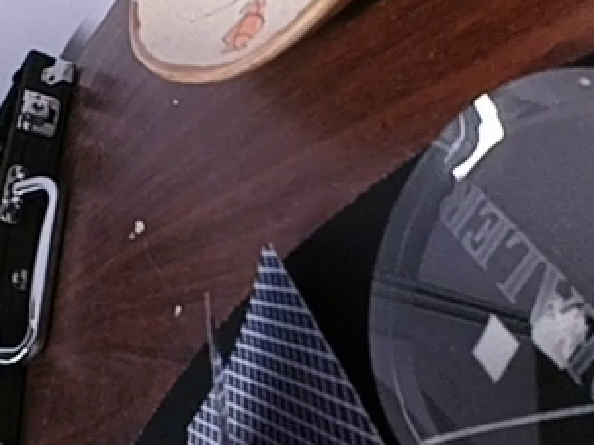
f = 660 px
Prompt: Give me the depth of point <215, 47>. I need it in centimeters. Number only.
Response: 16.5

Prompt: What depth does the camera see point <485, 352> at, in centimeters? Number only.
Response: 8.9

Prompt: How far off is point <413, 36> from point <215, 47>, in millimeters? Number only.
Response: 55

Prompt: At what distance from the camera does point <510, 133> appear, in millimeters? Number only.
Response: 92

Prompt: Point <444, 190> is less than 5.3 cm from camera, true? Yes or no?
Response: No

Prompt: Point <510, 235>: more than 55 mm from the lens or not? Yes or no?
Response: Yes

